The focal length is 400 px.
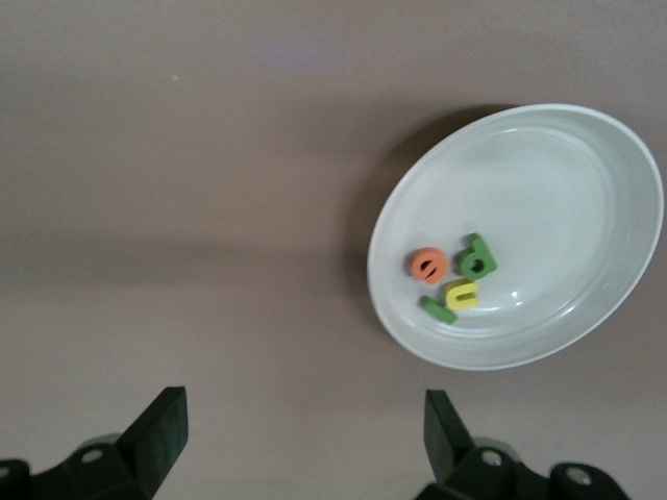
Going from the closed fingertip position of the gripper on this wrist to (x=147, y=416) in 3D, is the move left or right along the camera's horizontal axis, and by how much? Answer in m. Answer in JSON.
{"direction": "left", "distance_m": 0.048}

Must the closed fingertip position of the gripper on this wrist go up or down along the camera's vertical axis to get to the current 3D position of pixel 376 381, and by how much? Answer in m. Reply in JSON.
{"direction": "down", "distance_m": 0.051}

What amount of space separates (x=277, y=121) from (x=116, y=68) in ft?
0.302

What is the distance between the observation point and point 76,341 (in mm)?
302

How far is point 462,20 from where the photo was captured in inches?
8.78

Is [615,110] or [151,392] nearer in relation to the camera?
[615,110]

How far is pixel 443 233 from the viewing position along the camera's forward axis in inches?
10.97

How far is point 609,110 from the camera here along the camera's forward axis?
9.95 inches

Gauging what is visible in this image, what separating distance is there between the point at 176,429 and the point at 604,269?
300mm

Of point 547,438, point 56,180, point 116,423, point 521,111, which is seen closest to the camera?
point 521,111

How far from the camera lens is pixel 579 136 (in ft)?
0.805

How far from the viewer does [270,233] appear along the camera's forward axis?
0.899 feet

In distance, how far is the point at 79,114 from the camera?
23.0 cm

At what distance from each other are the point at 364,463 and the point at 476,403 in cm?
12.5

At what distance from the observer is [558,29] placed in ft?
0.751

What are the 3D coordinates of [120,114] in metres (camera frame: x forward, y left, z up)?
(0.232, 0.125, 0.080)

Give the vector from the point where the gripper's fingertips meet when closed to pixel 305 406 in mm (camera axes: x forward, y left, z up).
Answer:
(188, 16, -76)

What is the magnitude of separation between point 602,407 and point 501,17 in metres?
0.361

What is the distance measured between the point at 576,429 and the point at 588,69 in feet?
1.099

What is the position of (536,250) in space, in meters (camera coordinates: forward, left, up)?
(0.293, -0.146, 0.001)

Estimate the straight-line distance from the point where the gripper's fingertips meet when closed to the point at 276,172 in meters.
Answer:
0.145

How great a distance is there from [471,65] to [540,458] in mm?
391

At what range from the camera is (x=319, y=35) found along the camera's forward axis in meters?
0.222

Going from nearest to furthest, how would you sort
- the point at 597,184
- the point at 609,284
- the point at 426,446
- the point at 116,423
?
the point at 426,446 → the point at 597,184 → the point at 609,284 → the point at 116,423

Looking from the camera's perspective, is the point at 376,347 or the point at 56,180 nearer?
the point at 56,180

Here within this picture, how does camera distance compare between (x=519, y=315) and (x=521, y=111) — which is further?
(x=519, y=315)

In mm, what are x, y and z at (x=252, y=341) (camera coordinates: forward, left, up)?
(315, 65, -70)
